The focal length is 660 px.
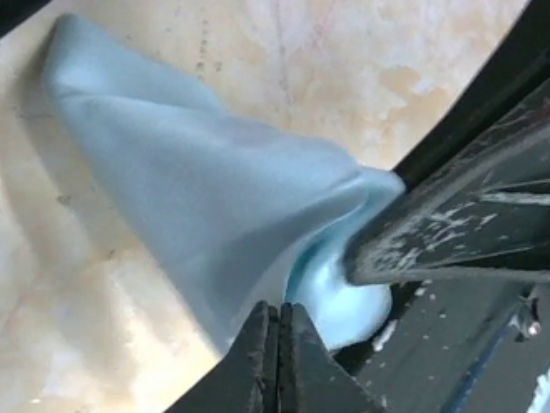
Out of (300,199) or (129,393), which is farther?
(129,393)

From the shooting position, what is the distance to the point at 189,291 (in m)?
0.17

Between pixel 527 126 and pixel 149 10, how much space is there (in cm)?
12.6

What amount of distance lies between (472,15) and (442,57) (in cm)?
3.9

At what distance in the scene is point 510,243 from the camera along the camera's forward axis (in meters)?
0.17

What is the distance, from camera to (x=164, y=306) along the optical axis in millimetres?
211

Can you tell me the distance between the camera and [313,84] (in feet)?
0.85

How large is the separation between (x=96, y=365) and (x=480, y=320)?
21.1cm

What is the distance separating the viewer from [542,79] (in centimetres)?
14.8

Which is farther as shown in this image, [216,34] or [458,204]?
[216,34]

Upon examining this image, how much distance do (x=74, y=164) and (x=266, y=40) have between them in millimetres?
91

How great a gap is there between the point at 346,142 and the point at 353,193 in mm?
126

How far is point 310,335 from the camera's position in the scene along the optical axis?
121mm

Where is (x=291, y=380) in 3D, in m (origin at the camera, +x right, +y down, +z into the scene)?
(0.003, 0.026, 0.097)

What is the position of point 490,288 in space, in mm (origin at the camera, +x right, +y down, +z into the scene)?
(113, 43, 340)

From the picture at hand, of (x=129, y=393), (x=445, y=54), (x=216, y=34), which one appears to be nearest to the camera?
(x=129, y=393)

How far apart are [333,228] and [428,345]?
0.17m

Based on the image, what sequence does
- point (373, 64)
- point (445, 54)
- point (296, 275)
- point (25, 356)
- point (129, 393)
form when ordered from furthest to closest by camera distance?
1. point (445, 54)
2. point (373, 64)
3. point (129, 393)
4. point (25, 356)
5. point (296, 275)

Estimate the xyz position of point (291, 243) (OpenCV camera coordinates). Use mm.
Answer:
(4, 8, 149)

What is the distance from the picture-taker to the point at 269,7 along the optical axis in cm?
24.6

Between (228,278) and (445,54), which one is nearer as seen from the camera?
(228,278)

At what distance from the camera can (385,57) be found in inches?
11.46

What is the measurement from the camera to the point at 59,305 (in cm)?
18.7
